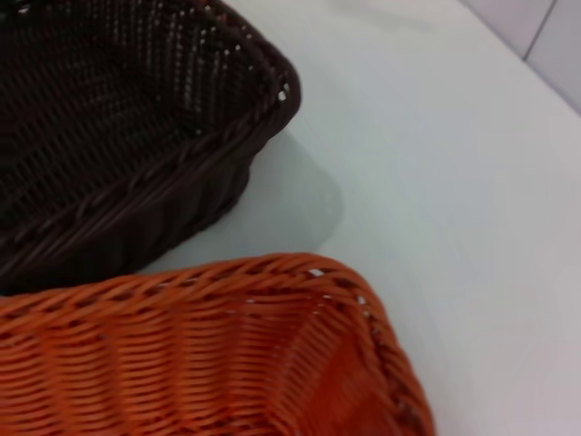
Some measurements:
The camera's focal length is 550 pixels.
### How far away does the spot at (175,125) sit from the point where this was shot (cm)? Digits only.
37.0

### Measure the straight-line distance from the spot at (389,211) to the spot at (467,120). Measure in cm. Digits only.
10.1

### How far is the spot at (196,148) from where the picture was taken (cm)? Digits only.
24.6

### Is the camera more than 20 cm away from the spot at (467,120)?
Yes.

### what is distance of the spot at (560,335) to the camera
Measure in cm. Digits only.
29.5

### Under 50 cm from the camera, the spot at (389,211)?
Yes.

